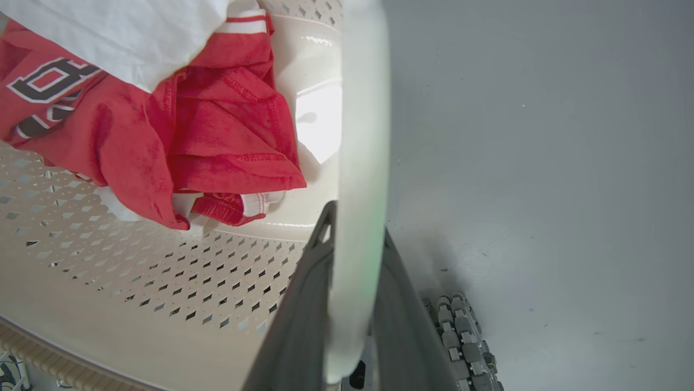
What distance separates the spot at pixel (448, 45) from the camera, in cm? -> approximately 39.6 centimeters
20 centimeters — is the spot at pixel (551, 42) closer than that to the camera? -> no
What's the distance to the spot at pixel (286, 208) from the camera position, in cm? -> approximately 25.9 centimeters
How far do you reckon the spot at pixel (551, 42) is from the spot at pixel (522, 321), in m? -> approximately 0.486 meters
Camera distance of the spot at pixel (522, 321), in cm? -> approximately 50.8 centimeters
